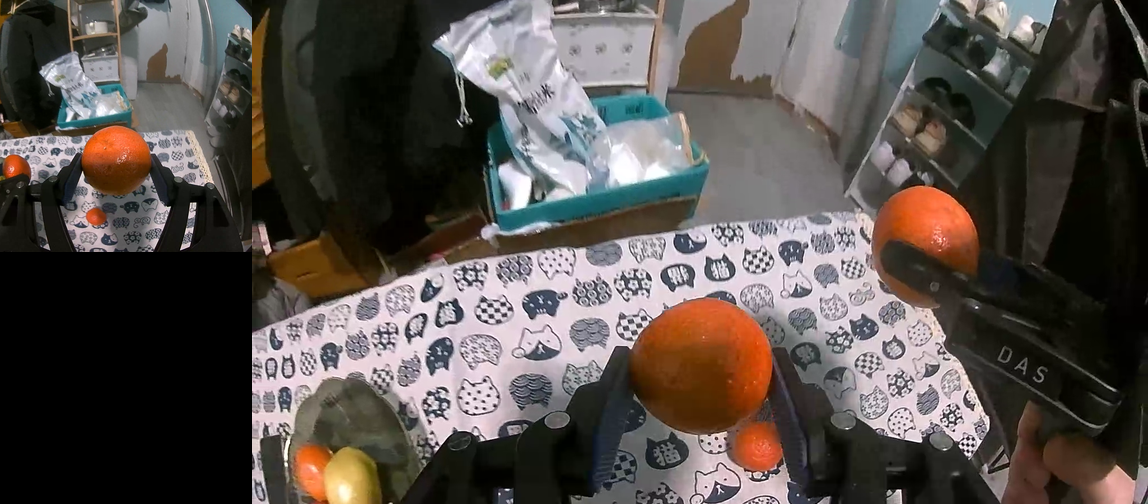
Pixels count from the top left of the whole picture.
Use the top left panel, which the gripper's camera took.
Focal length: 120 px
<question>Which is closer to the camera if you compare the spot at pixel <138, 170> and the small mandarin at <96, 216>?</question>
<answer>The spot at pixel <138, 170></answer>
<question>Could you tell me how far apart the small mandarin at <96, 216> and the spot at pixel <87, 34> really are? Measure in cm. Round it.</question>
<answer>88 cm</answer>
<question>How much distance separates the camera from the spot at pixel <159, 79>? Measure in cm. Round it.</question>
<answer>159 cm</answer>
<question>Which object lies further away from the lens, the spot at pixel <175, 152> or the spot at pixel <179, 184>?</question>
<answer>The spot at pixel <175, 152></answer>
<question>In this image, which is closer: the spot at pixel <96, 181> or the spot at pixel <87, 34>?</question>
<answer>The spot at pixel <96, 181></answer>
